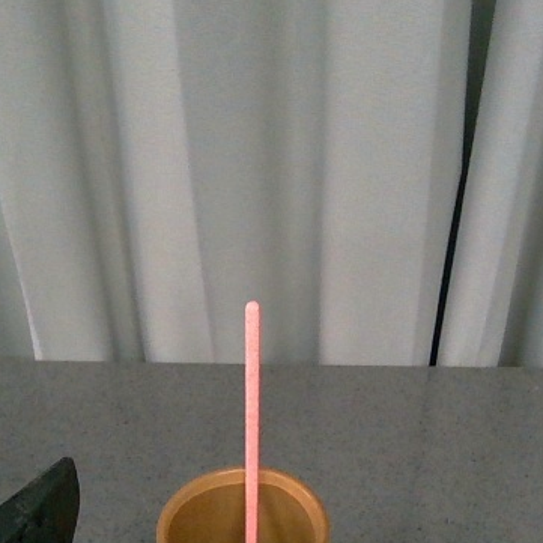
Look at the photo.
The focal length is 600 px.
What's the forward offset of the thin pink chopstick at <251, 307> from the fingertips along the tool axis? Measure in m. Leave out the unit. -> 0.189
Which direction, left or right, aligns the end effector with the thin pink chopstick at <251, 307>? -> left
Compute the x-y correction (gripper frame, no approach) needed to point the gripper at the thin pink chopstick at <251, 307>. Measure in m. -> 0.015 to the left, 0.064 down
